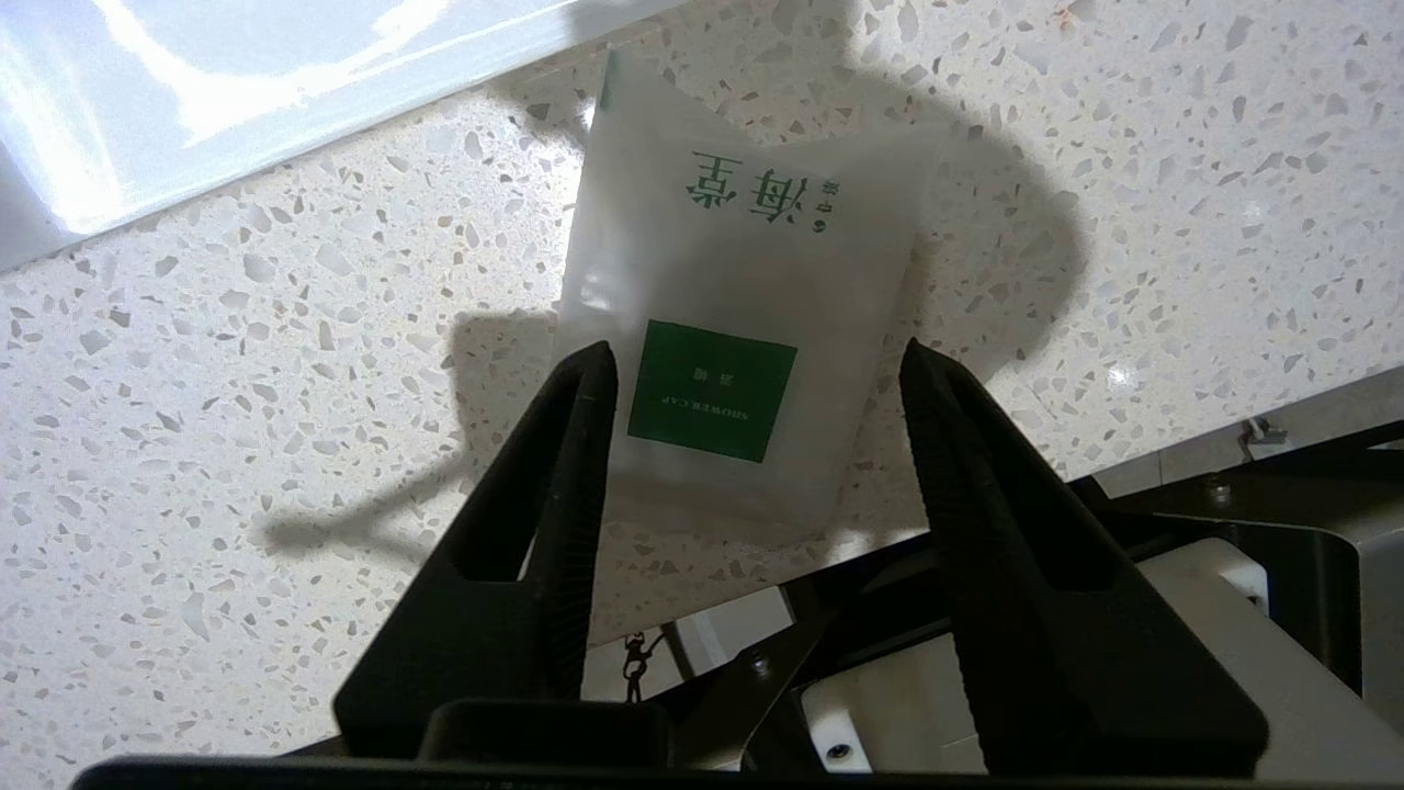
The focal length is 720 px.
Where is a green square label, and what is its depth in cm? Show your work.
Pixel: (714, 376)
Edge pixels: (639, 376), (779, 405)
Size in pixels = sqrt((779 - 639)^2 + (405 - 376)^2) = 143 px
Actual size: about 2.9 cm
Distance = focal length * actual size / size in pixels = 720 * 2.9 / 143 = 14.6 cm
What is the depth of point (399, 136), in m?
0.132
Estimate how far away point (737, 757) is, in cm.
29.3
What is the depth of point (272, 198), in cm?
13.4
